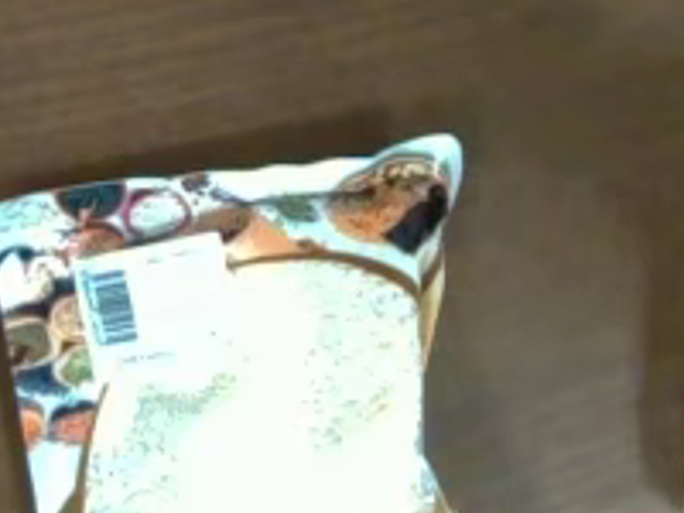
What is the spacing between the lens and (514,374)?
0.388 meters

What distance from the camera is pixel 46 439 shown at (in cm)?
35.5

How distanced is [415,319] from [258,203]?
0.063 metres

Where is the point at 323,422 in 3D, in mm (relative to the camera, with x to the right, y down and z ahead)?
(-6, 51, 352)

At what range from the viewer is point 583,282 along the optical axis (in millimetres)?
393

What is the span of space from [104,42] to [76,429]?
129 mm

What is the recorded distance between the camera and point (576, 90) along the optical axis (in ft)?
1.306

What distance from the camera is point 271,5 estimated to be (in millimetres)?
383

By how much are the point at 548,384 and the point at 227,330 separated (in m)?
0.113

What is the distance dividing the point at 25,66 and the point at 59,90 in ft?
0.047

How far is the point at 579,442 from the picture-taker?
0.389m

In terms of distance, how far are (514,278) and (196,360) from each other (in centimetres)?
11.4

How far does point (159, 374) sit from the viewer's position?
35.9 centimetres

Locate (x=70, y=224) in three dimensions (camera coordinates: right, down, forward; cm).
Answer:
(-8.8, -1.1, 35.6)

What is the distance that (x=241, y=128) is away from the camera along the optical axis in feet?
1.244

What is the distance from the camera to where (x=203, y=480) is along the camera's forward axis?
0.356 m

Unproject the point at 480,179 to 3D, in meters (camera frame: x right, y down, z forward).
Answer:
(0.048, -0.028, 0.390)

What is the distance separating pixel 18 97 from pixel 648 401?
9.42 inches
